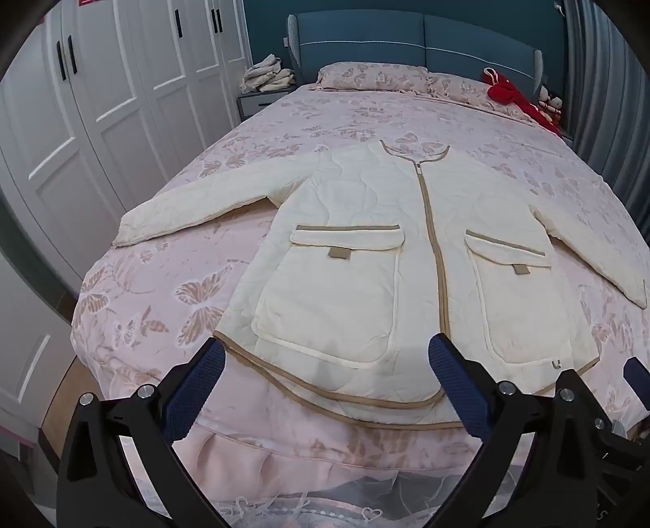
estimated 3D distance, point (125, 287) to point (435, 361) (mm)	465
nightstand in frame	1.
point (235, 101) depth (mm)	1560
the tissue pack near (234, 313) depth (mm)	No tissue pack in this image.
